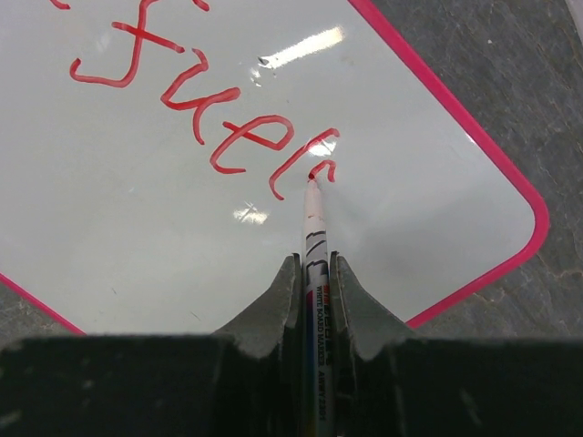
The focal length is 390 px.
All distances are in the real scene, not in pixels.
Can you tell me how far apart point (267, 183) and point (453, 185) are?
86mm

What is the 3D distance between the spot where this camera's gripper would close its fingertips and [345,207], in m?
0.048

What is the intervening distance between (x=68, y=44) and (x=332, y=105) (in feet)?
0.404

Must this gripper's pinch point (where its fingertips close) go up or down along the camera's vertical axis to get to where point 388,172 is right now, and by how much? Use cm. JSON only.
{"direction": "up", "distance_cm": 3.8}

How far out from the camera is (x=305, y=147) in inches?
7.06

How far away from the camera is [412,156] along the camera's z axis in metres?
0.169

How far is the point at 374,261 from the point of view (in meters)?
0.199

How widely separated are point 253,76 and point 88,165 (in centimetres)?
10.6

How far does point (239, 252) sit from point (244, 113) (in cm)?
7.7

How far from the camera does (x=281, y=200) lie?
0.196 meters

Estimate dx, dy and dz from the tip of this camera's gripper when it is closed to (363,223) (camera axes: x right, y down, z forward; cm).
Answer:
(2.5, -1.5, 4.1)

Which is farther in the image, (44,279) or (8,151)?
(44,279)

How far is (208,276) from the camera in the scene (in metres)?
0.232

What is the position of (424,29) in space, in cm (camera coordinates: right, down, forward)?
(13.3, -18.8, 38.2)

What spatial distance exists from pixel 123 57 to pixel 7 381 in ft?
0.581

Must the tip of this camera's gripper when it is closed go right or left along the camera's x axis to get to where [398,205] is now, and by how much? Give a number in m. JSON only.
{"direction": "right", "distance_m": 0.040}

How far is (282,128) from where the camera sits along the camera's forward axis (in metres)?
0.178

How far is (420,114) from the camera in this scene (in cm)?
15.9

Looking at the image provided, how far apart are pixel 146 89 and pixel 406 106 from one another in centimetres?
11.8

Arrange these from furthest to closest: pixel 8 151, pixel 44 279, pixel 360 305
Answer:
1. pixel 44 279
2. pixel 8 151
3. pixel 360 305

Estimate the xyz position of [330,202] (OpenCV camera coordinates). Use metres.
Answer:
(0.019, -0.008, 0.189)

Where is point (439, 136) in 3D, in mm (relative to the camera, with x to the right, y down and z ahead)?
(63, -35, 162)

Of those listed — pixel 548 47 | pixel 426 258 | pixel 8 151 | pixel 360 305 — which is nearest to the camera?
pixel 360 305

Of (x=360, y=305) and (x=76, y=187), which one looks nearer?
(x=360, y=305)

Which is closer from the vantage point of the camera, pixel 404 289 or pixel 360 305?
pixel 360 305

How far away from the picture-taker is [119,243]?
23.6 cm

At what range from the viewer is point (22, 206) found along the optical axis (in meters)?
0.241
